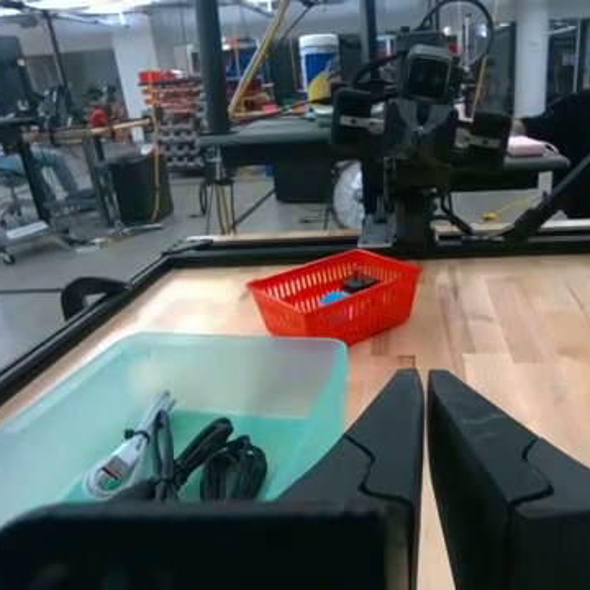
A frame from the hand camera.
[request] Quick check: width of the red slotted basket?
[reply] ~156 mm.
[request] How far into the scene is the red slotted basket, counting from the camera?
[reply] ~498 mm.
